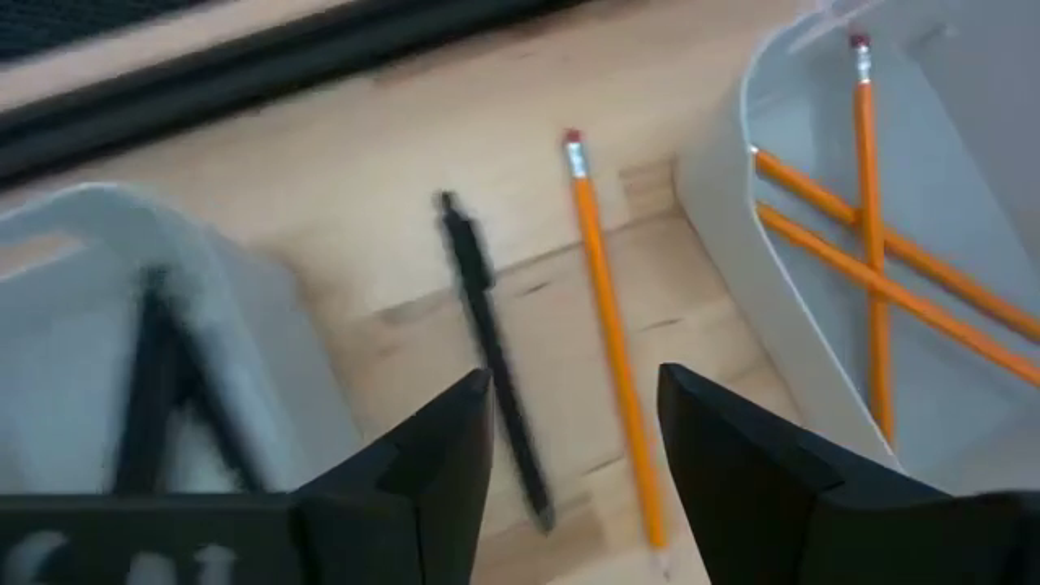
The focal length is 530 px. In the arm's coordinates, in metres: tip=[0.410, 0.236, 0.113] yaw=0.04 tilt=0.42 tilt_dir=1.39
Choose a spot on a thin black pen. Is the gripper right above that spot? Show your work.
Thin black pen: pixel (493, 358)
Going straight down, the gripper lands at: (525, 359)
Error right in the picture ≈ -0.014 m
Error up in the picture ≈ 0.001 m
Picture right, in the arm's axes = (cos(yaw), sin(yaw)) = (cos(0.04), sin(0.04)) = (0.999, 0.040)
Picture up, in the arm's axes = (-sin(yaw), cos(yaw)) = (-0.040, 0.999)
Move = error right × picture right + error up × picture up = -0.014 × (0.999, 0.040) + 0.001 × (-0.040, 0.999) = (-0.014, 0.000) m
Target = tip + move = (0.410, 0.236) + (-0.014, 0.000) = (0.396, 0.236) m
Length of the move = √((-0.014)² + 0.000²) = 0.014 m
Lined up (within 0.02 m)? 0.014 < 0.02, so yes
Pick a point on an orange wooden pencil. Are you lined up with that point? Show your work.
Orange wooden pencil: pixel (613, 332)
Going straight down, the gripper lands at: (525, 359)
Error right in the picture ≈ 0.035 m
Error up in the picture ≈ 0.012 m
Picture right, in the arm's axes = (cos(yaw), sin(yaw)) = (cos(0.04), sin(0.04)) = (0.999, 0.040)
Picture up, in the arm's axes = (-sin(yaw), cos(yaw)) = (-0.040, 0.999)
Move = error right × picture right + error up × picture up = 0.035 × (0.999, 0.040) + 0.012 × (-0.040, 0.999) = (0.034, 0.013) m
Target = tip + move = (0.410, 0.236) + (0.034, 0.013) = (0.444, 0.249) m
Length of the move = √(0.034² + 0.013²) = 0.036 m
Lined up (within 0.02 m)? 0.036 ≥ 0.02, so no
